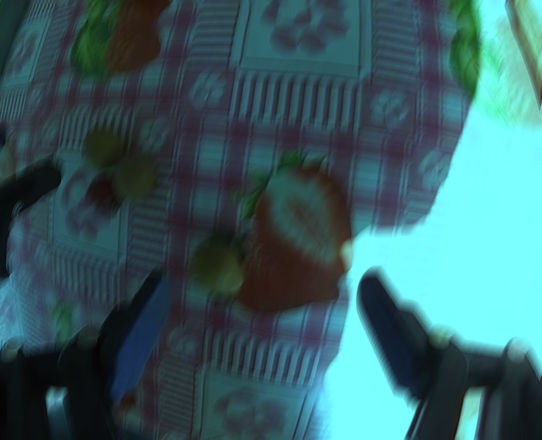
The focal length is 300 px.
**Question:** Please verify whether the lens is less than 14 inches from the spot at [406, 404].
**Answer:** Yep

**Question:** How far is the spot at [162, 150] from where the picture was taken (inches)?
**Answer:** 6.2 inches

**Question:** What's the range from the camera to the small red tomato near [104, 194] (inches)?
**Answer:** 5.8 inches

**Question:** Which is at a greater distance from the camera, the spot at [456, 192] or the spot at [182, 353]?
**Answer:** The spot at [182, 353]

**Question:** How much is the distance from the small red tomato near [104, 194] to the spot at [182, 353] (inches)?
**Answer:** 4.2 inches

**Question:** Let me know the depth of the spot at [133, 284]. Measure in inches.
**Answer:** 6.7 inches

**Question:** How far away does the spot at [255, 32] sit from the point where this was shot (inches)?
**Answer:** 5.6 inches

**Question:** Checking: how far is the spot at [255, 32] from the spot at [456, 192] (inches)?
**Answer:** 5.6 inches

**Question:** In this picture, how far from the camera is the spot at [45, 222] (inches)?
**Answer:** 7.0 inches

